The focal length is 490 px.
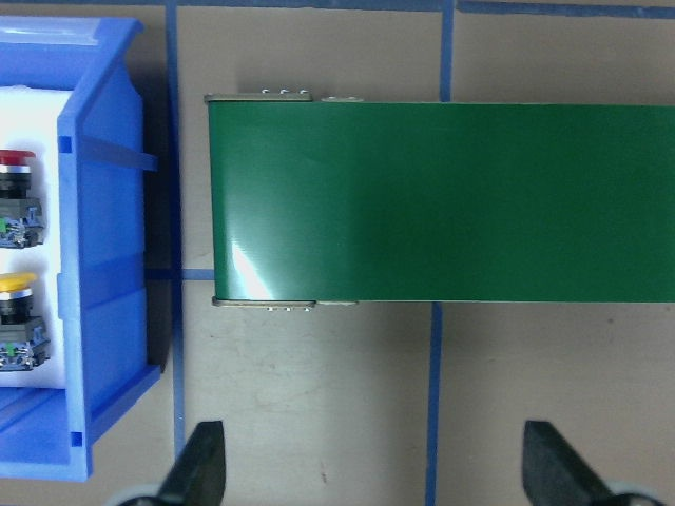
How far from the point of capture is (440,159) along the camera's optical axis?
371 millimetres

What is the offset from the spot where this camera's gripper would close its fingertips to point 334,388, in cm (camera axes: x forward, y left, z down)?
(30.0, 1.7, 6.8)

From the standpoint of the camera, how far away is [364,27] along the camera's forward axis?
42.6cm

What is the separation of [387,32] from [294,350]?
0.30 m

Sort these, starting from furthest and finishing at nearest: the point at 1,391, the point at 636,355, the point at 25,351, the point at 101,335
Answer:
the point at 636,355 → the point at 1,391 → the point at 25,351 → the point at 101,335

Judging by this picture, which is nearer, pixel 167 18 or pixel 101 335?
pixel 101 335

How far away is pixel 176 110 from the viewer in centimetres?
43.3

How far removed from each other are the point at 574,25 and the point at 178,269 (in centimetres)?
41.2

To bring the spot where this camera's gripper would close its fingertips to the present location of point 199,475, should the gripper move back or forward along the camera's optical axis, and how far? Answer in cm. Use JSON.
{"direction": "back", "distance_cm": 4.1}

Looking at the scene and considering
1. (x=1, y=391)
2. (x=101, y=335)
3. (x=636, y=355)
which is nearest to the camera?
(x=101, y=335)

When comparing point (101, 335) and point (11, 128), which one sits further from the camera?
point (11, 128)

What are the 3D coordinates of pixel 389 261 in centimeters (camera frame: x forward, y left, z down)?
(37.7, -3.8, 0.5)

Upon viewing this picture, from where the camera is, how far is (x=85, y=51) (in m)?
0.36

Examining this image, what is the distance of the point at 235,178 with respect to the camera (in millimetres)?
371

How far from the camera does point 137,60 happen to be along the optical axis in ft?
1.41

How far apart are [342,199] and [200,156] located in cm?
14.9

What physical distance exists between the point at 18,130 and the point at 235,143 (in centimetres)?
19.4

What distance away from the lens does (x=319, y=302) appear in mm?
381

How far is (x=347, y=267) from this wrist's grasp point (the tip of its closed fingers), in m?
0.22

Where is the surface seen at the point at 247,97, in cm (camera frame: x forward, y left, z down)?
(36.5, 6.9, -11.8)

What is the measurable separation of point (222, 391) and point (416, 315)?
0.643ft

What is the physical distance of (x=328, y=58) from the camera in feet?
1.41

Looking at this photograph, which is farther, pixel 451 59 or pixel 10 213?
pixel 451 59

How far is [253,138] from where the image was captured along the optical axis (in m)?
0.37

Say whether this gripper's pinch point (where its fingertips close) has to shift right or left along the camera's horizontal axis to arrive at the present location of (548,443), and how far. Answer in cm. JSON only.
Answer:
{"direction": "right", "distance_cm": 4.3}

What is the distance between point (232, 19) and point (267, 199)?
176 millimetres

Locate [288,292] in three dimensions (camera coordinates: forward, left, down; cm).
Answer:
(37.9, 4.0, 2.9)
